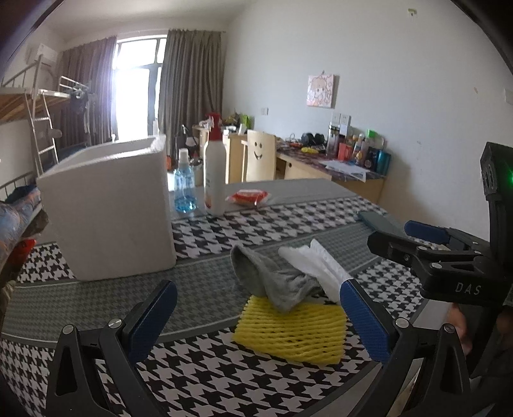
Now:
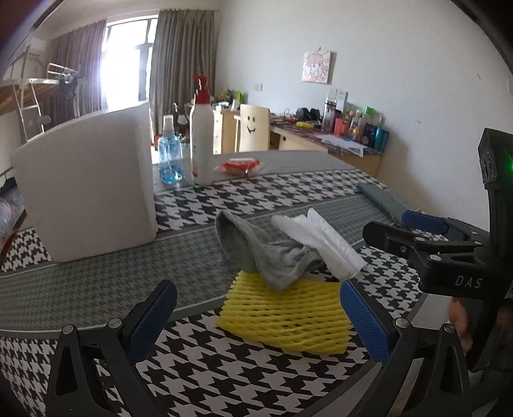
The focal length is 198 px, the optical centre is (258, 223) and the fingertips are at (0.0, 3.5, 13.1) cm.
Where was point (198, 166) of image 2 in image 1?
[211, 198]
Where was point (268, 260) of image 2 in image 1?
[275, 287]
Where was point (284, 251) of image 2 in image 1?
[289, 279]
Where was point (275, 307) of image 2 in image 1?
[281, 325]
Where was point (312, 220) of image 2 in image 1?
[314, 250]
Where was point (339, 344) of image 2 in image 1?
[334, 356]
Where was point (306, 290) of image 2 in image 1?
[308, 311]
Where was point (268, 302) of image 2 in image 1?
[275, 321]
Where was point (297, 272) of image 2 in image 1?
[299, 297]
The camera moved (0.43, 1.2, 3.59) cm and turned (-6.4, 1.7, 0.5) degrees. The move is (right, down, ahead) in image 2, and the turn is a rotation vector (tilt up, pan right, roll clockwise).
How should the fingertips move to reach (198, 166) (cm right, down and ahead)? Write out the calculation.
Match in image 1: (211, 198)
Lens distortion: small
Without the rotation = (211, 198) rotated by (6.4, -1.7, -0.5) degrees = (203, 175)
Shift in y = 175 − 166 = 9 px, too small to triangulate
Depth by eye ≈ 32.5 cm
Right of the camera ≈ -10.5 cm
Down from the camera ≈ -9.9 cm
From the fingertips = (right, down, depth) − fingertips = (-10.5, -9.9, 32.5) − (0.0, 3.5, 13.1) = (-10.5, -13.4, 19.4) cm
Between the fingers? no
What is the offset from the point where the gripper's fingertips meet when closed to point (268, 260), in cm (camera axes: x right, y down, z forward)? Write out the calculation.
Match in image 1: (275, 287)
Lens distortion: small
Without the rotation = (275, 287) rotated by (6.4, -1.7, -0.5) degrees = (269, 263)
Shift in y = 263 − 260 = 3 px, too small to triangulate
Depth by eye ≈ 18.4 cm
Right of the camera = (x − centre x) × depth ÷ focal length = (268 − 258) × 18.4 ÷ 198 = 0.9 cm
Down from the camera = (y − centre y) × depth ÷ focal length = (260 − 223) × 18.4 ÷ 198 = 3.4 cm
From the fingertips = (right, down, depth) − fingertips = (0.9, 3.4, 18.4) − (0.0, 3.5, 13.1) = (0.9, -0.1, 5.3) cm
Between the fingers? no
